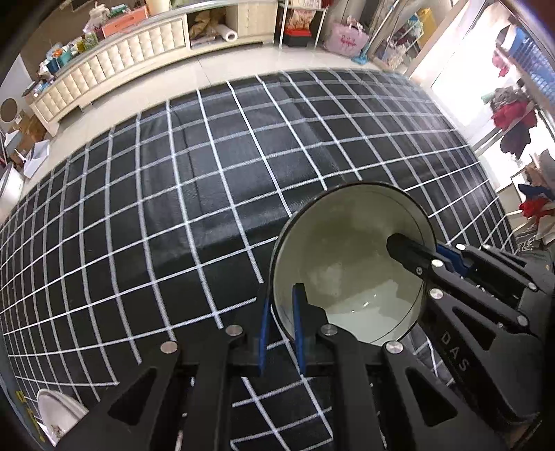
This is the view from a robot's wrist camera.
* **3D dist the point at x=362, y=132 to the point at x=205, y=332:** 0.32 meters
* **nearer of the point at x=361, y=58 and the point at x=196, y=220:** the point at x=196, y=220
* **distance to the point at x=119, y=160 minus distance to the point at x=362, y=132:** -0.05 meters
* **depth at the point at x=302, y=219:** 0.12 meters
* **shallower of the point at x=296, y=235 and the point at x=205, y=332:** the point at x=296, y=235
